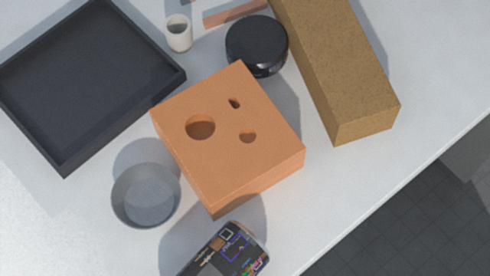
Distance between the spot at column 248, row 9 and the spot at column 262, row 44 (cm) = 7.8 centimeters
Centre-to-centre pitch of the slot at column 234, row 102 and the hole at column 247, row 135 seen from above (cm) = 4.7 centimeters
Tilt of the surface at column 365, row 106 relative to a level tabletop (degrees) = 0°
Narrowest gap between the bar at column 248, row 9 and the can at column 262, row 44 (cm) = 2.1 centimeters
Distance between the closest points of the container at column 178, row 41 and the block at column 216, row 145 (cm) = 8.0 centimeters
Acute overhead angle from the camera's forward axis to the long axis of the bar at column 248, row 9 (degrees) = 70°
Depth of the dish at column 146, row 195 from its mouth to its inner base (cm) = 2.2 centimeters
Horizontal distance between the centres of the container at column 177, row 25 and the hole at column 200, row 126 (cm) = 16.1 centimeters
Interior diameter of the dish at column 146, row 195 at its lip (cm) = 8.2 centimeters
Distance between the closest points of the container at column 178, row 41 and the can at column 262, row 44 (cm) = 4.6 centimeters
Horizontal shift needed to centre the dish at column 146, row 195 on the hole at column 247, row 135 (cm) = 13.7 centimeters
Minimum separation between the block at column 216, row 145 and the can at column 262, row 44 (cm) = 0.7 centimeters
